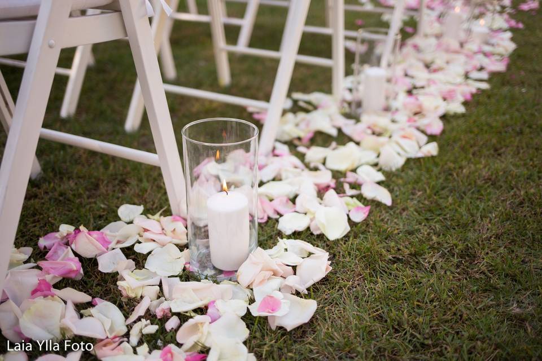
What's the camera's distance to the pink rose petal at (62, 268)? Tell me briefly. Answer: Close to 82.2 cm.
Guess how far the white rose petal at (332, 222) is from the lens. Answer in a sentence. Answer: It's 92.2 cm away.
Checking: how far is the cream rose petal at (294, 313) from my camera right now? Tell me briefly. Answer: About 77.0 cm.
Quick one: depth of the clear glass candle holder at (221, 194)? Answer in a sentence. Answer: That's 81.6 cm.
